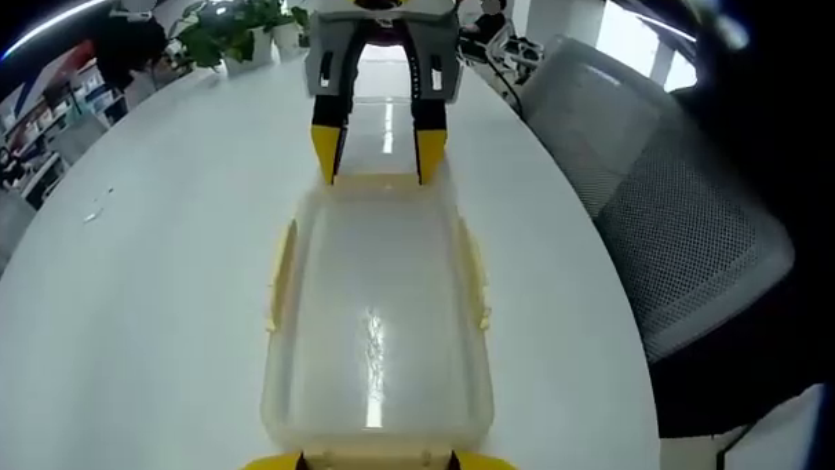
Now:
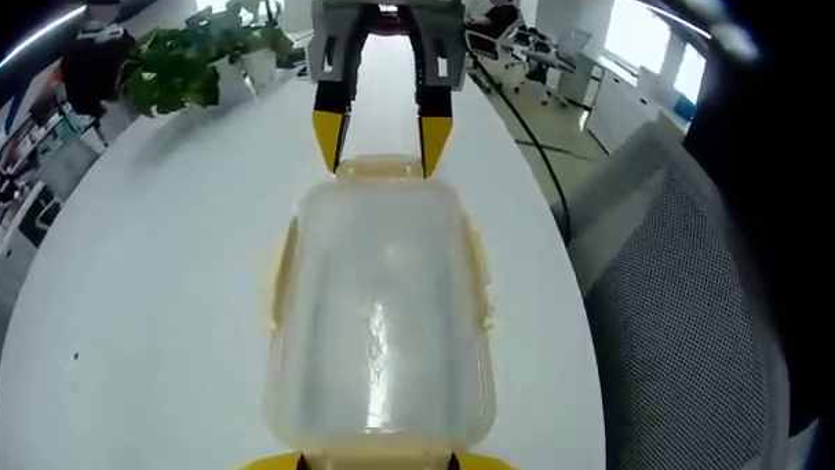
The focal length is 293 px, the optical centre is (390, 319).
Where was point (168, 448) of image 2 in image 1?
[195, 192]
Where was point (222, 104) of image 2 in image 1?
[254, 61]
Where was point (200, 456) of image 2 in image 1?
[227, 185]
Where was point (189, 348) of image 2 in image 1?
[236, 142]
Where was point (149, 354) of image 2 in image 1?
[195, 156]
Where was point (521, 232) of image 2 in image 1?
[481, 103]
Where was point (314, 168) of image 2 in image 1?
hidden
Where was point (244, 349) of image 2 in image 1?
[284, 133]
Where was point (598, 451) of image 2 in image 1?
[568, 192]
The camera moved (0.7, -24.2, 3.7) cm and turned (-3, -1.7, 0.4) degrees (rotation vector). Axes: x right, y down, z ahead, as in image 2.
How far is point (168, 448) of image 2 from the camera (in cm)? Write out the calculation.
In image 1: (195, 192)
Lens distortion: too large to triangulate
Depth ≈ 17.7 cm
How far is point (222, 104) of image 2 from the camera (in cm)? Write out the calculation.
In image 1: (254, 61)
Lens distortion: too large to triangulate
Depth ≈ 42.7 cm
